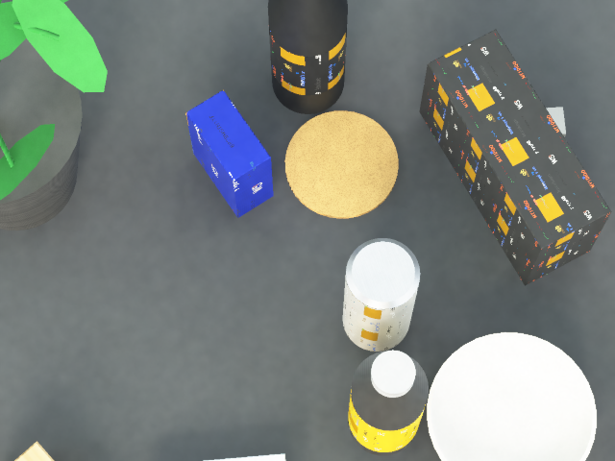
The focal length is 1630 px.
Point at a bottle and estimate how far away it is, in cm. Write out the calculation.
Location: (386, 402)
Endpoints: (350, 390), (421, 414)
Span in pixels = √((421 - 350)² + (414 - 390)²) = 75 px
Physical span ≈ 5.3 cm
Depth = focal length × physical span / span in pixels = 1630 × 5.3 / 75 = 115.2 cm
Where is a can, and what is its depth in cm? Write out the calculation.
Location: (380, 294)
Endpoints: (344, 292), (415, 297)
Span in pixels = √((415 - 344)² + (297 - 292)²) = 71 px
Physical span ≈ 5.2 cm
Depth = focal length × physical span / span in pixels = 1630 × 5.2 / 71 = 119.4 cm
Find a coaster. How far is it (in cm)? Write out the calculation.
Location: (341, 164)
Endpoints: (285, 164), (398, 164)
Span in pixels = 398 - 285 = 113 px
Physical span ≈ 9.1 cm
Depth = focal length × physical span / span in pixels = 1630 × 9.1 / 113 = 131.3 cm
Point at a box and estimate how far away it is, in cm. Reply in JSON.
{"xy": [231, 154], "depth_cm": 123.2}
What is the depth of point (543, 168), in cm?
121.8
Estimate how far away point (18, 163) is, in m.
1.127
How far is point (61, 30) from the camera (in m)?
0.977
